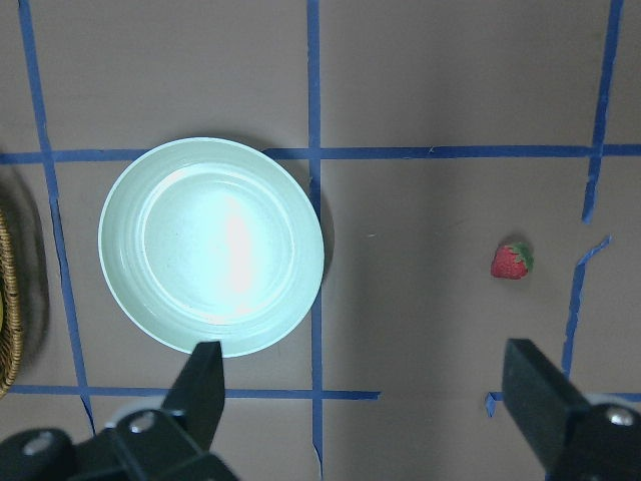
Prompt: Quick one: depth of pixel column 603, row 188? Use inches. Format: JSON
Response: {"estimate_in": 15.8}

Prompt: So how far away from us is pixel column 617, row 201 in this picture? Use inches. Format: JSON
Response: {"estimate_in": 15.9}

Prompt: Now find how far pixel column 603, row 188 is from pixel column 380, row 266. Use inches. Format: JSON
Response: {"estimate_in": 8.0}

Prompt: Please tell me the depth of pixel column 274, row 271 as seen from the camera. Use inches. Format: JSON
Response: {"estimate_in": 16.7}

Prompt: Is pixel column 368, row 382 less than 40 in out from the lens? Format: JSON
Response: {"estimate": true}

Prompt: Please report the distance between the lens and pixel column 475, row 397. Use inches. Format: JSON
Response: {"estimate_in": 18.0}

Prompt: Please determine how far apart pixel column 274, row 271 and pixel column 368, row 382 are. Use inches. Format: JSON
Response: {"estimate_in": 5.7}

